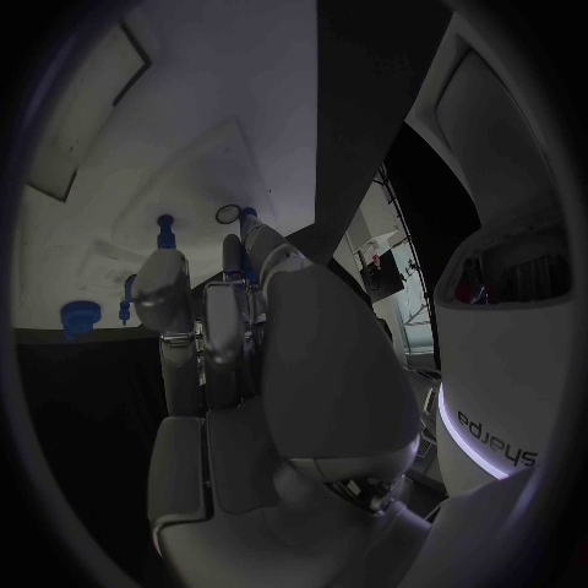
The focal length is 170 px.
depth of the point at x=218, y=151
No need to be exact. Say it as you would aloud.

eight centimetres

What's farther from the viewpoint: the point at x=249, y=134 or the point at x=153, y=232?

the point at x=153, y=232

At what distance from the camera does the point at x=249, y=173 appear? No need to be exact. Say it as you would aloud.

ten centimetres

